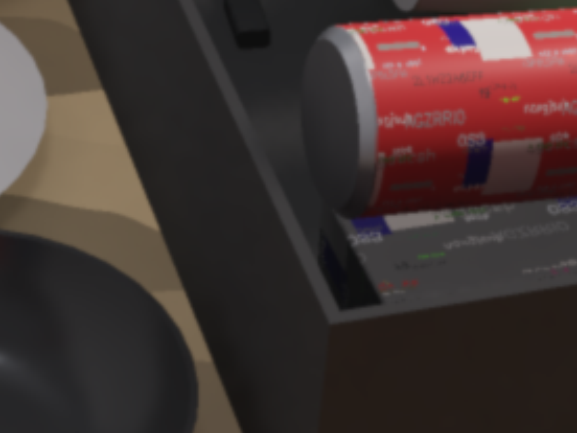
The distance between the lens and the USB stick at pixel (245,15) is 1018 mm.
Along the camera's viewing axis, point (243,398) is 831 mm out.
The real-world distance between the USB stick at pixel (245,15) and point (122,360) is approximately 231 mm.
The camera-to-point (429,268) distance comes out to 810 mm.
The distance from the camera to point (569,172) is 785 mm.
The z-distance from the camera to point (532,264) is 815 mm.
